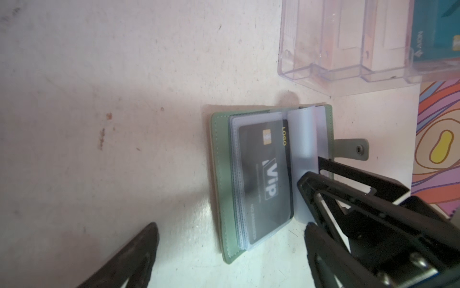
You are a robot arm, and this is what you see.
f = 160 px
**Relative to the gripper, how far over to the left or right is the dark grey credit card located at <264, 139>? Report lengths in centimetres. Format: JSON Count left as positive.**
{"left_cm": -2.9}

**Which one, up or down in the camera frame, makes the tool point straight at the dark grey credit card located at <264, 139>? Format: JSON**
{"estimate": "up"}

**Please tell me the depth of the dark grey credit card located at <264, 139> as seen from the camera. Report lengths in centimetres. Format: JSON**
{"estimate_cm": 13.6}

